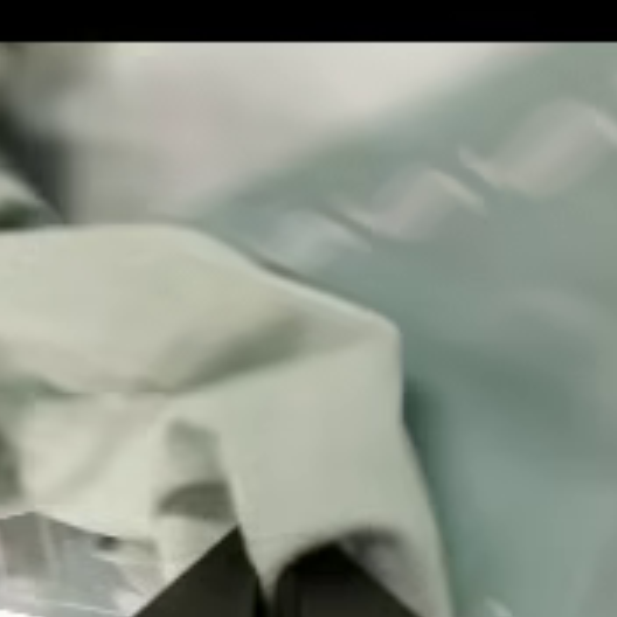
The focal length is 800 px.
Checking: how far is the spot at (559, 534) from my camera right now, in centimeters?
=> 18.1 cm
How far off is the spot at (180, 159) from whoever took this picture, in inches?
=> 9.3 in
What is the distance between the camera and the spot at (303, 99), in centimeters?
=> 20.1 cm
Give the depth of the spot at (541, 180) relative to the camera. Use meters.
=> 0.167 m
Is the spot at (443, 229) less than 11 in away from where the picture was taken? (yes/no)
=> yes
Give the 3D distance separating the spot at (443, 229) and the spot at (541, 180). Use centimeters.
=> 2.5 cm
